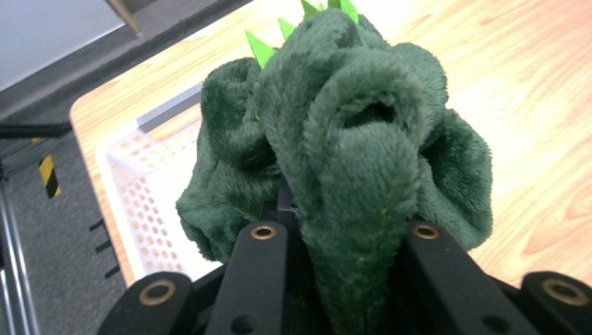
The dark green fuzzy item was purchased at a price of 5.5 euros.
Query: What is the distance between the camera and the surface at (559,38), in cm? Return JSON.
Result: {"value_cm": 36.2}
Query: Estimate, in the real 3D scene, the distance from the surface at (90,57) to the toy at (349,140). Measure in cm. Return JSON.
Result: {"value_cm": 156.7}
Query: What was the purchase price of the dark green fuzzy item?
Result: 5.5 euros
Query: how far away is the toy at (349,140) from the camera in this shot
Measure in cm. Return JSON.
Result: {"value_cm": 6.4}
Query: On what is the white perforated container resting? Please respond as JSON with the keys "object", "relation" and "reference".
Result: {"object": "white perforated container", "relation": "on", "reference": "table"}
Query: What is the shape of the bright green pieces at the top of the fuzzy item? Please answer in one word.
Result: Triangular
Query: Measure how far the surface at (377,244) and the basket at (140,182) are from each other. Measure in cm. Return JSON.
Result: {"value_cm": 32.9}
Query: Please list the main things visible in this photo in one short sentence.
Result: The photo shows a dark green plush item with bright green spikes, a white basket, a wooden-topped table, black gripper fingers and a grey floor.
